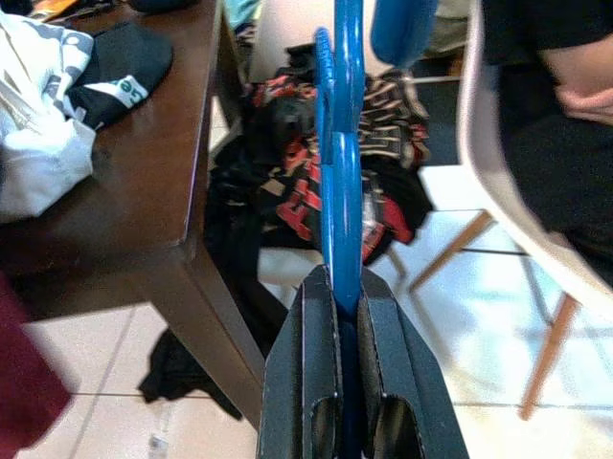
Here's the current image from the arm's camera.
Estimate the real-world distance between the spot at pixel 144,443 and the spot at pixel 374,223. (Unit: inches) Format: JSON
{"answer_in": 30.0}

Report the depth value at the spot at pixel 374,223. (Unit: inches) Format: JSON
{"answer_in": 22.8}

How far is the spot at pixel 272,75 from me, looking through this camera in inches? Format: JSON
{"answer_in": 34.1}

closest to cam between the spot at pixel 371,434 and the spot at pixel 410,295? Format: JSON
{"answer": "spot at pixel 371,434"}

what is distance between the spot at pixel 410,295 and the spot at pixel 330,251
(Unit: inches) Format: JSON
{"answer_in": 39.0}

Say the depth of the spot at pixel 144,443. (Unit: inches) Format: JSON
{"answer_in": 35.0}

Measure how far the spot at pixel 272,75 and the spot at pixel 371,434 are from each other. (Unit: inches) Format: JSON
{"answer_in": 34.9}

Who's farther from the camera here, the spot at pixel 330,251 or the spot at pixel 332,416? Format: JSON
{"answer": "spot at pixel 330,251"}

